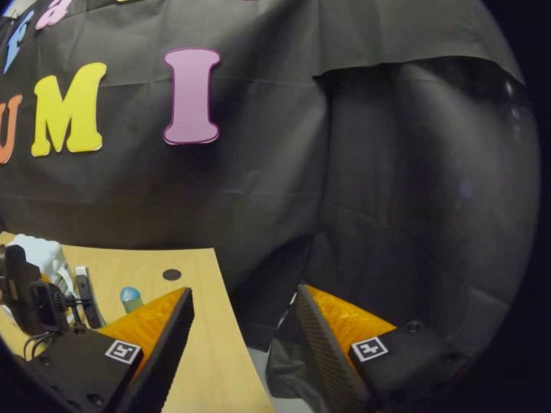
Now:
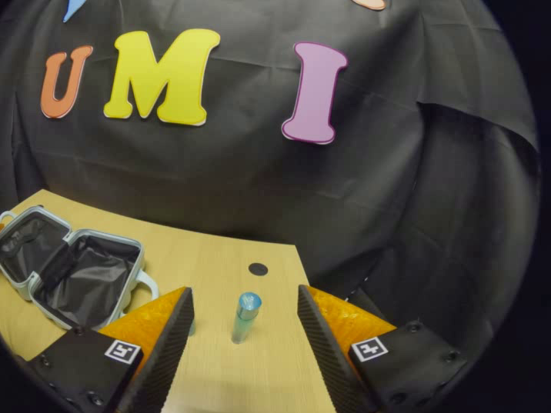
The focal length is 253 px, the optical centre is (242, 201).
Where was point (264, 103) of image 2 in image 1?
[145, 117]
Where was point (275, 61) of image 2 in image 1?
[152, 76]
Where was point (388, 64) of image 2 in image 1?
[267, 51]
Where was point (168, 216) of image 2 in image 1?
[93, 238]
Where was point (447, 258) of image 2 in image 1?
[378, 231]
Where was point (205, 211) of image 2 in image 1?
[123, 228]
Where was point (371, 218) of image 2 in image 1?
[288, 207]
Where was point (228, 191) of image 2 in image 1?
[136, 206]
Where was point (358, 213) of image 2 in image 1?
[271, 204]
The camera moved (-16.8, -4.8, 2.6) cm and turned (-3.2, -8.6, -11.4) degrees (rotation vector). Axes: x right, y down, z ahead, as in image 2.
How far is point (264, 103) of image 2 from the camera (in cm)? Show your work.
Same point in image 1: (145, 117)
Lens distortion: too large to triangulate
Estimated depth: about 65.0 cm
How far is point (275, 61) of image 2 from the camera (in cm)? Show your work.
Same point in image 1: (152, 76)
Lens distortion: too large to triangulate
Estimated depth: about 59.8 cm
